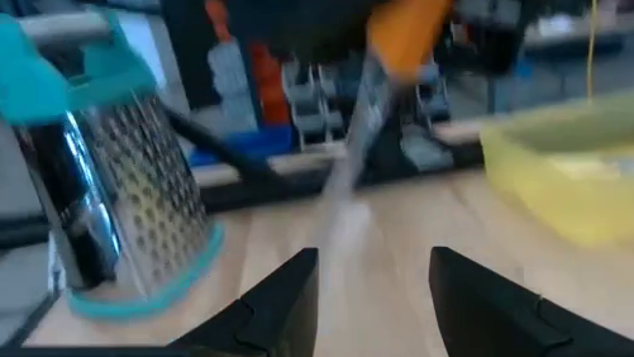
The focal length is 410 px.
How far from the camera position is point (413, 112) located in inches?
20.59

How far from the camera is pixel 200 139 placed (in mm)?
479

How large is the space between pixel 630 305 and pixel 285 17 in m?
0.30

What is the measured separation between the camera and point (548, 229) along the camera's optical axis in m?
0.37

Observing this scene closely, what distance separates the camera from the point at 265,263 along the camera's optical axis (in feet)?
1.31

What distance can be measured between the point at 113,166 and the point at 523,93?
331.7 centimetres

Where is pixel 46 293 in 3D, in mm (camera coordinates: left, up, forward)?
(276, -117, 421)

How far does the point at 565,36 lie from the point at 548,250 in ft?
6.56

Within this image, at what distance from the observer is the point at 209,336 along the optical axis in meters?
0.06

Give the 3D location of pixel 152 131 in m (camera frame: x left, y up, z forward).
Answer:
(0.150, 0.043, 0.380)

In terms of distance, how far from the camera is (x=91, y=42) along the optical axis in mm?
365

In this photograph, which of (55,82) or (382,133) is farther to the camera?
(382,133)

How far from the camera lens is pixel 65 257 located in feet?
1.23

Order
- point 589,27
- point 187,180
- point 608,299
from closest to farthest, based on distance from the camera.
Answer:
point 608,299 → point 187,180 → point 589,27

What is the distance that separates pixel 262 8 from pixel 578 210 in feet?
1.05

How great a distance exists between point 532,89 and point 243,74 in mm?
2193

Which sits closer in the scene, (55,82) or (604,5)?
(55,82)

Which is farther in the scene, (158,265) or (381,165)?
(381,165)

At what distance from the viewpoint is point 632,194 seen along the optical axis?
1.069 ft

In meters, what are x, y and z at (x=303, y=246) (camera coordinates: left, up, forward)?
(0.014, -0.070, 0.419)

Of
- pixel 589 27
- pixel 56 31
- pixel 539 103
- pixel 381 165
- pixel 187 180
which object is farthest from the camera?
pixel 539 103

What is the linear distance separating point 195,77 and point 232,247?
3.82 m

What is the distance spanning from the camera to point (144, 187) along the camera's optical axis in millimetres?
363
